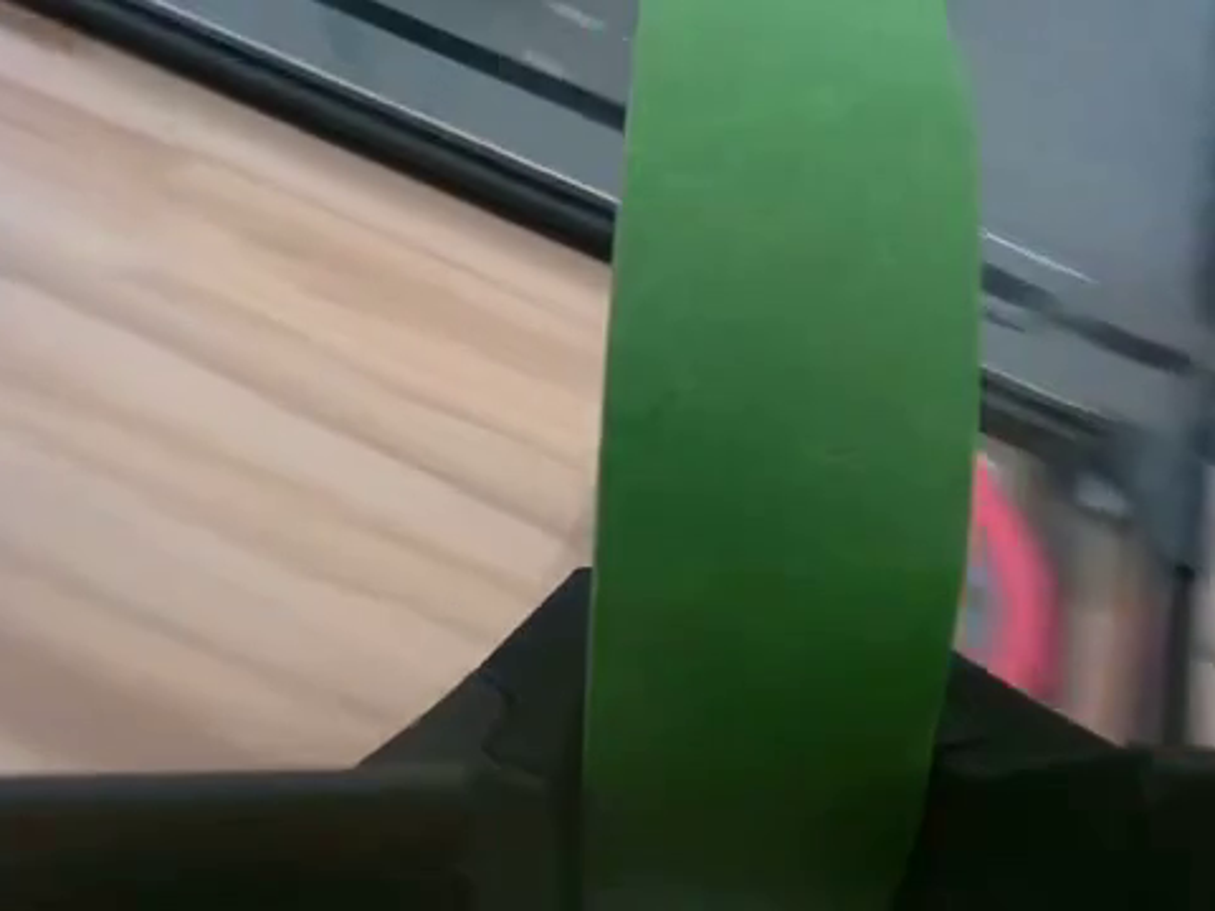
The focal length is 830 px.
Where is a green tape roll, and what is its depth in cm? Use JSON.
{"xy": [793, 307], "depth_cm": 6.2}
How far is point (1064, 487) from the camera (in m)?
0.359
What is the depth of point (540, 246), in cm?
38.9
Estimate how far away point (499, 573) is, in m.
0.314
